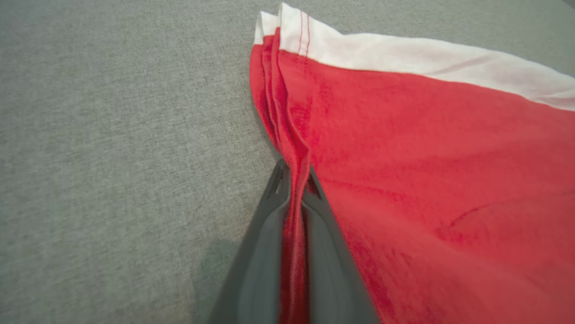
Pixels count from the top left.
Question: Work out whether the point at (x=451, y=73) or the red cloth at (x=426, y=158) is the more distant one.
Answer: The point at (x=451, y=73)

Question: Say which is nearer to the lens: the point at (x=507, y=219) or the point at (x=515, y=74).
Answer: The point at (x=507, y=219)

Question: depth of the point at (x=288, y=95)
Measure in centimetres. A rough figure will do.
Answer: 11 centimetres

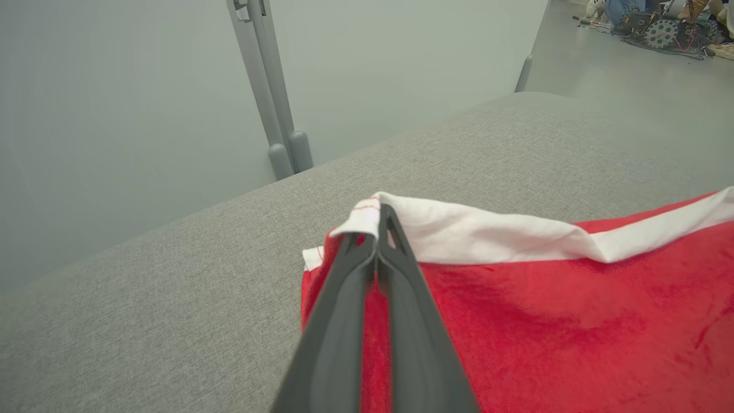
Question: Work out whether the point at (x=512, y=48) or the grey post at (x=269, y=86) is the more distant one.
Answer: The point at (x=512, y=48)

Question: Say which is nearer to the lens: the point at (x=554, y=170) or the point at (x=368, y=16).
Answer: The point at (x=554, y=170)

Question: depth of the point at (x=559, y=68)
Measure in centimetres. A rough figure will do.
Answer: 168 centimetres

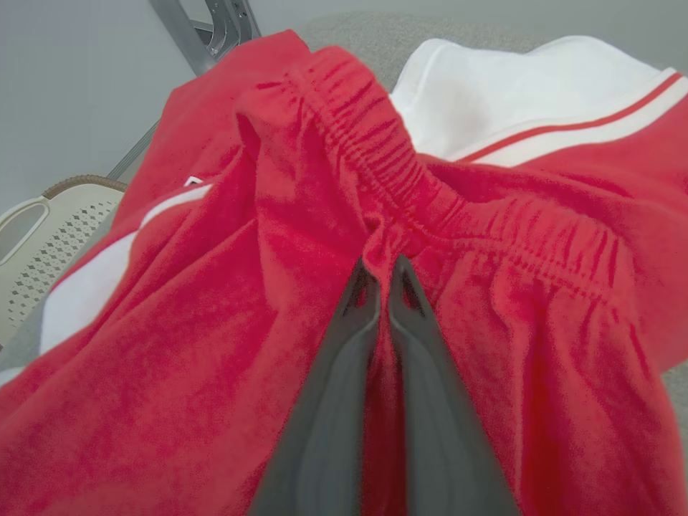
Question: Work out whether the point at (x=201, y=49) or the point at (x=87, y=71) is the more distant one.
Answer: The point at (x=201, y=49)

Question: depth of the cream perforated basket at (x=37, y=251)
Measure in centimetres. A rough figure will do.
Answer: 50 centimetres

